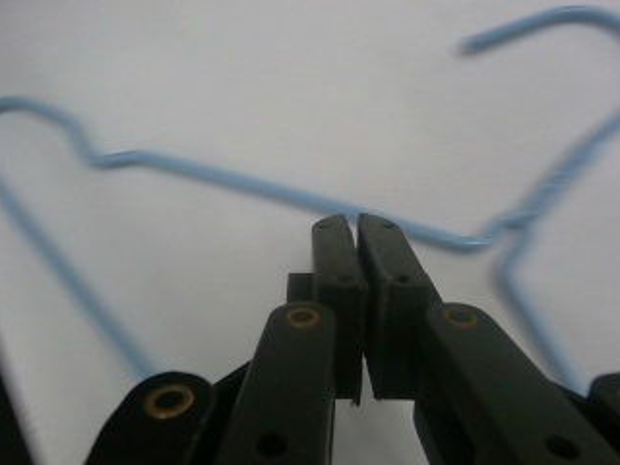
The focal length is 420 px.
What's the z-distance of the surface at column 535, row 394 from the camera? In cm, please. Its depth is about 5.0 cm.
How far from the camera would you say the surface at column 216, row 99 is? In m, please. Somewhere near 0.167 m.
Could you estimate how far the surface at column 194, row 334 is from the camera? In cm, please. It's roughly 14.1 cm from the lens.
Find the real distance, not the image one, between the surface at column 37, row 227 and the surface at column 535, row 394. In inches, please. Around 6.9 in.
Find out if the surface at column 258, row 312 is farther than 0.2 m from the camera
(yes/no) No.
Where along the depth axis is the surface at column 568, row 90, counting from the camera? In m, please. It's roughly 0.144 m from the lens.
